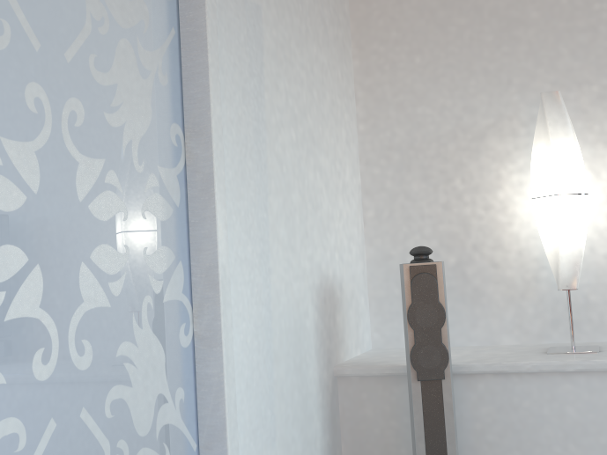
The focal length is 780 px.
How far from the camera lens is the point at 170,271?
8.52 ft

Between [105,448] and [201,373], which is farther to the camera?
[201,373]

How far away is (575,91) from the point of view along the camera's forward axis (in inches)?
155

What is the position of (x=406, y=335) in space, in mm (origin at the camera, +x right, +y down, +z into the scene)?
(443, 464, 3351)

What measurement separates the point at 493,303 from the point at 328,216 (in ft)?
3.37

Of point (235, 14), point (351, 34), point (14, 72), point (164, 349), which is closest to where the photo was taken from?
point (14, 72)

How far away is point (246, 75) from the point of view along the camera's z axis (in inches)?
119

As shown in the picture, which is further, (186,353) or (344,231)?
(344,231)

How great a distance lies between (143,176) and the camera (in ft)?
8.14

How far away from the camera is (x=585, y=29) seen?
3931mm

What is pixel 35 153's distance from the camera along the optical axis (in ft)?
6.66

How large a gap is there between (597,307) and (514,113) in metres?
1.09

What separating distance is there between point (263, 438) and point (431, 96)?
2140mm

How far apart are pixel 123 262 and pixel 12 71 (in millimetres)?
651

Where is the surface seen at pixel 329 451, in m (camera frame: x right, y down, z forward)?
(0.12, 1.01, 3.58)

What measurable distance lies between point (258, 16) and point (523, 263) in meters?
1.90

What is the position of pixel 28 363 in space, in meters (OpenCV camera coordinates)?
(-0.66, 0.33, 1.96)

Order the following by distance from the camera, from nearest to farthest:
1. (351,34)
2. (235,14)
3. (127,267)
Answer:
(127,267) → (235,14) → (351,34)

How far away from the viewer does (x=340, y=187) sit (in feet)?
13.2

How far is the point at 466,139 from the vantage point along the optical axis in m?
4.15

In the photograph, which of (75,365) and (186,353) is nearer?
(75,365)

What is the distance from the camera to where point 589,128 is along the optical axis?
3.92 meters

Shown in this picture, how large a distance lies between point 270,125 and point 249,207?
0.43 meters
